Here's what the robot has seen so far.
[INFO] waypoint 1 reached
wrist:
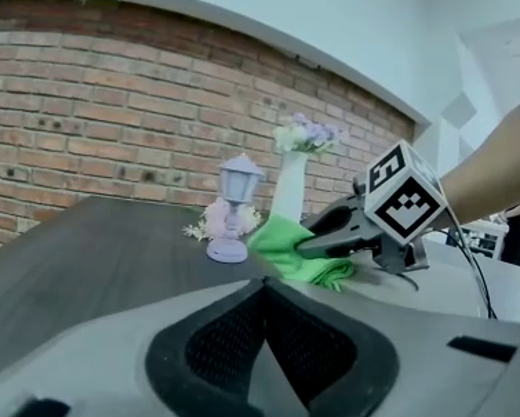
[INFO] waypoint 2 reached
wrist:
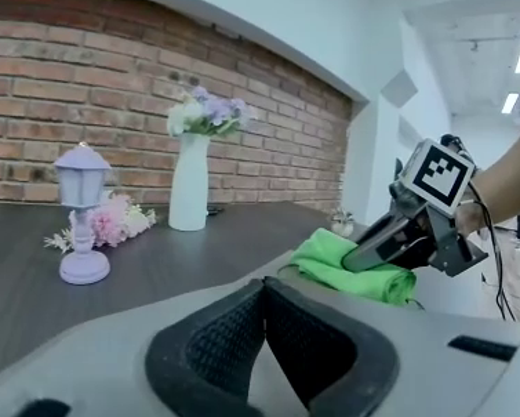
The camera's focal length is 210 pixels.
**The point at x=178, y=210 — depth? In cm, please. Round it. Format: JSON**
{"value_cm": 49}

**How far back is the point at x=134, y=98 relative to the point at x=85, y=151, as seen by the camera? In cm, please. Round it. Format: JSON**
{"value_cm": 31}

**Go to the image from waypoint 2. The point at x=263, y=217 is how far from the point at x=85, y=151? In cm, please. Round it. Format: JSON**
{"value_cm": 56}

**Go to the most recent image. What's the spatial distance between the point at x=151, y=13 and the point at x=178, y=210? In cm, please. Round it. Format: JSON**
{"value_cm": 66}

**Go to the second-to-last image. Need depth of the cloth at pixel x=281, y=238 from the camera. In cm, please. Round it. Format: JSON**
{"value_cm": 31}

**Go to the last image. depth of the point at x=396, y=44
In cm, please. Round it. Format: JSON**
{"value_cm": 91}

